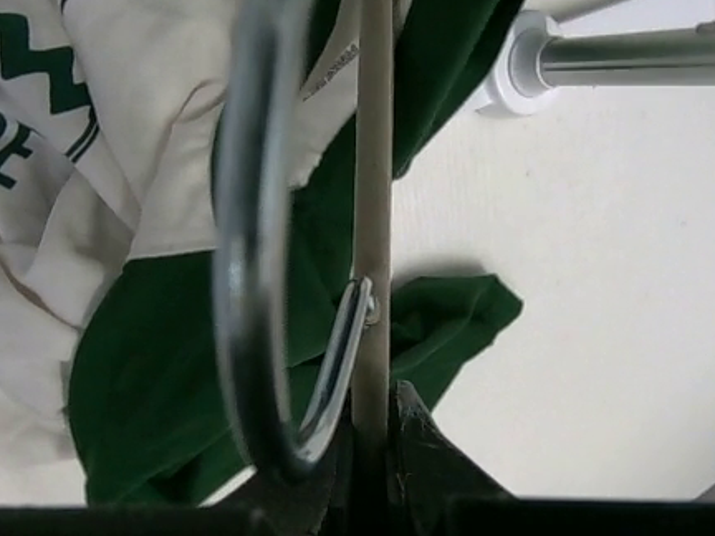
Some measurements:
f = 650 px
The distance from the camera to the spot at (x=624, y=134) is 0.454 m.
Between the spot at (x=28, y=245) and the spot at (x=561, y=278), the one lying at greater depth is the spot at (x=561, y=278).
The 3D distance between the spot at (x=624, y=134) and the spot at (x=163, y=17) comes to 0.337 m.
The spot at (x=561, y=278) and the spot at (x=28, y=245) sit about 0.353 m from each other.
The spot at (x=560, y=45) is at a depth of 0.329 m.
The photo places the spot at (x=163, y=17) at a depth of 0.234 m.
